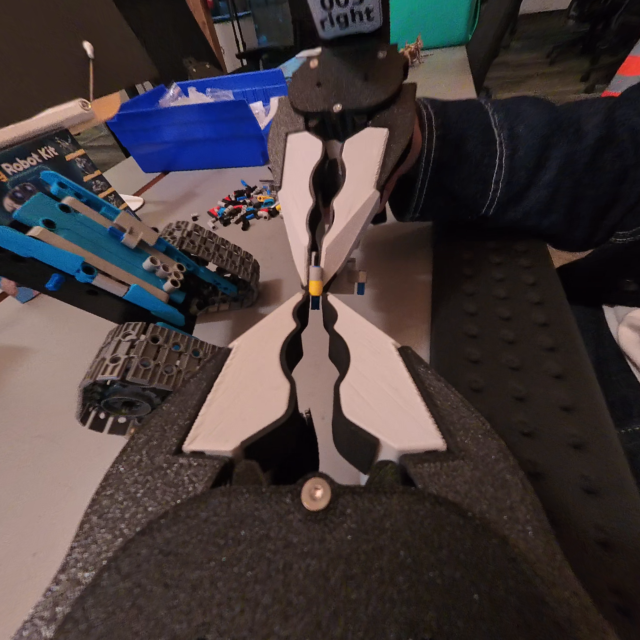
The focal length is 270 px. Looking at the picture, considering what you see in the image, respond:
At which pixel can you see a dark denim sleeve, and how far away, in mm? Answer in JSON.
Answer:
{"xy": [519, 159], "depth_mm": 226}

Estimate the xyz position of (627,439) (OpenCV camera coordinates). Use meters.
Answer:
(0.227, 0.088, 0.198)

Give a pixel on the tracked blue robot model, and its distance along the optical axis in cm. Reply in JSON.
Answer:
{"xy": [114, 277], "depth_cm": 15.8}

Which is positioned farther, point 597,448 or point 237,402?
point 597,448

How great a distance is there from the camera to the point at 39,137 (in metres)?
0.31

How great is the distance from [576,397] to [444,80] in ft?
2.93

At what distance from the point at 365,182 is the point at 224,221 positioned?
28.1 centimetres

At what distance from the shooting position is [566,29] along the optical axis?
11.275 feet

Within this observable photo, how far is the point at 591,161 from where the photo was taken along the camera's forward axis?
8.61 inches

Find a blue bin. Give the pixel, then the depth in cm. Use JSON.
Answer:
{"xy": [194, 131], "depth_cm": 46.5}

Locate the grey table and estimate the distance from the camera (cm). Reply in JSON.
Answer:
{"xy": [52, 398], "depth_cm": 23.4}

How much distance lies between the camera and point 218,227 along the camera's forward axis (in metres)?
0.38

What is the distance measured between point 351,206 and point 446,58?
1.15 m

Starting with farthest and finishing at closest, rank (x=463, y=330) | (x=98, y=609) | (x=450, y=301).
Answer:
(x=450, y=301), (x=463, y=330), (x=98, y=609)

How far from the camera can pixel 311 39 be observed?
263.5 centimetres

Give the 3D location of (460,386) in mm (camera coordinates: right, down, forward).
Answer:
(92, 44, 176)

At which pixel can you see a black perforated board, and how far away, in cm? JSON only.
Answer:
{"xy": [512, 381], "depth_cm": 17.4}

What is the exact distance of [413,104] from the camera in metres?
0.16

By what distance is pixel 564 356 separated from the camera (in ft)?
0.59

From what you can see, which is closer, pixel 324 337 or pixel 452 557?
pixel 452 557

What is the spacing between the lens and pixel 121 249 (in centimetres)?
16.9

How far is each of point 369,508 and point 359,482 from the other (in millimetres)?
134

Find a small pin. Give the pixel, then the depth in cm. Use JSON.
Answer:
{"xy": [315, 281], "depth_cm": 14.6}
